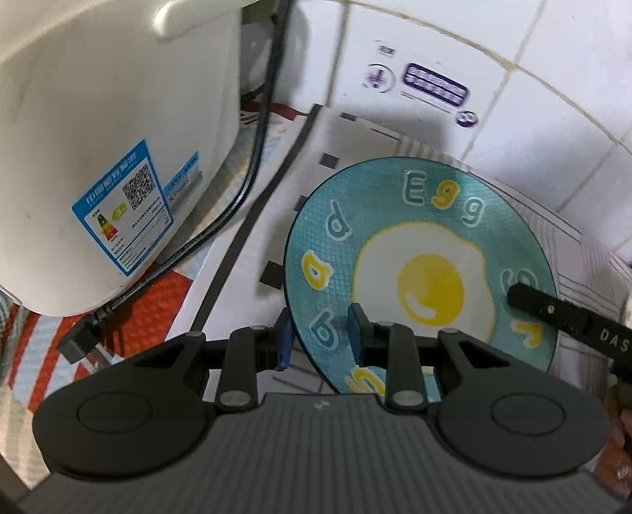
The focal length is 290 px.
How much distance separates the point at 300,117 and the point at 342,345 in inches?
8.68

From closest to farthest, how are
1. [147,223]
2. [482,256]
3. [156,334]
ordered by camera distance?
[147,223]
[156,334]
[482,256]

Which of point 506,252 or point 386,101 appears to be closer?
point 506,252

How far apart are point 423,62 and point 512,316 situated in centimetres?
22.1

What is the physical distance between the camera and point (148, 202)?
13.2cm

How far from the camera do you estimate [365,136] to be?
0.856 ft

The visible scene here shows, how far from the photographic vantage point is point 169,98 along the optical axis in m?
0.11

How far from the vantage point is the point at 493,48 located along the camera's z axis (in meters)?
0.17

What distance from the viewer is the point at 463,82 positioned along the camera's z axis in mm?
214

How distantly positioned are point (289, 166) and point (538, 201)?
29.5 cm

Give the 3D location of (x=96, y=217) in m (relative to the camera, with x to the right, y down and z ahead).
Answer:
(-0.098, -0.013, 0.102)

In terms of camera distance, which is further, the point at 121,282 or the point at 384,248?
the point at 384,248

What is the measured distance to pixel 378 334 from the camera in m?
0.10

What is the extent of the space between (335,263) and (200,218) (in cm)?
11.1

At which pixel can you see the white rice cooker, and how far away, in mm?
(99,119), 78 mm

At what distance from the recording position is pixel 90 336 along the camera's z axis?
0.442 ft

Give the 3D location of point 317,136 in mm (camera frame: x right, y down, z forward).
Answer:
(-1, -103, 262)

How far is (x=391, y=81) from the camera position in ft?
0.79

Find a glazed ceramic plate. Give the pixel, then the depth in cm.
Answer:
(419, 253), 19.6 cm
